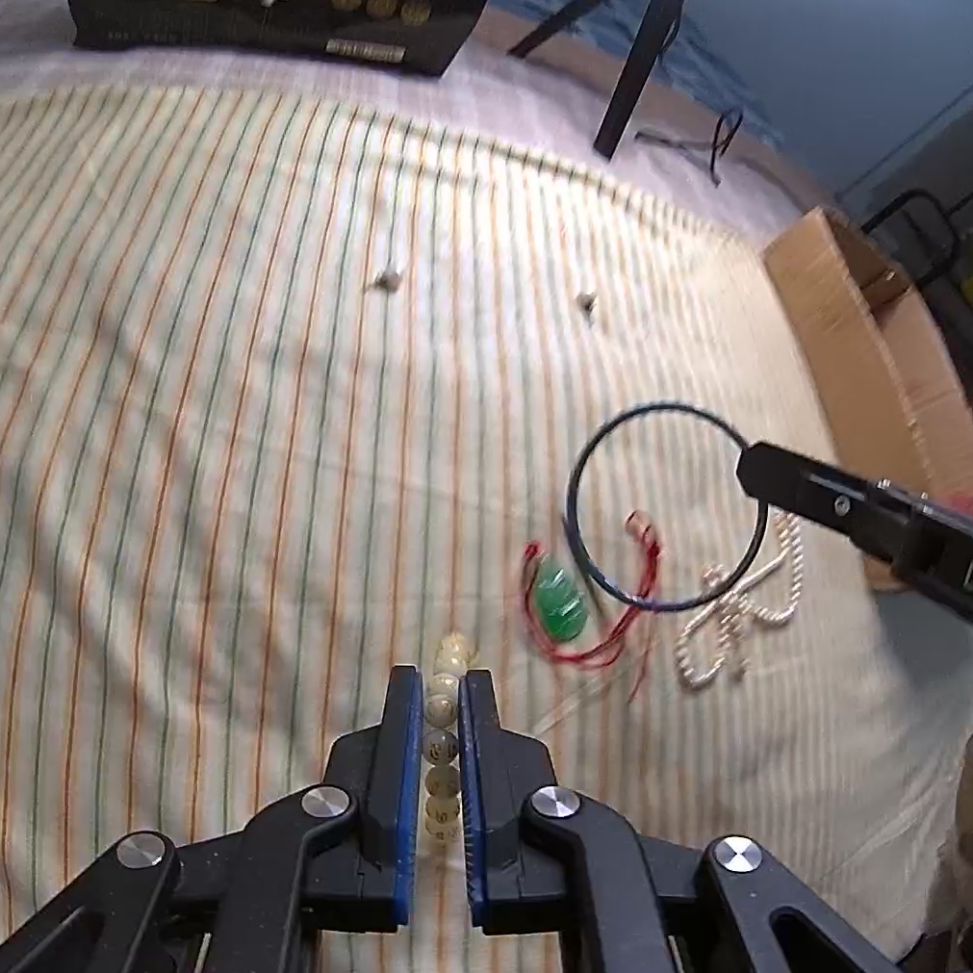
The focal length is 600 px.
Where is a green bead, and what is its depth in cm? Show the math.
Position in the image: (558, 602)
Edges: (538, 570), (577, 635)
Size in the image = sqrt((577 - 538)^2 + (635 - 570)^2) = 76 px
Actual size ≈ 2.6 cm
Distance from the camera = focal length * actual size / size in the image = 600 * 2.6 / 76 = 20.5 cm
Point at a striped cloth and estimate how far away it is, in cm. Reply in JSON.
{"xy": [72, 490], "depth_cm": 15.1}
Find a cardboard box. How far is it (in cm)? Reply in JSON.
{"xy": [884, 377], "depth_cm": 25.8}
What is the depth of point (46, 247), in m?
0.167
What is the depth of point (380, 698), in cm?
16.9
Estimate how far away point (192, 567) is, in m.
0.160
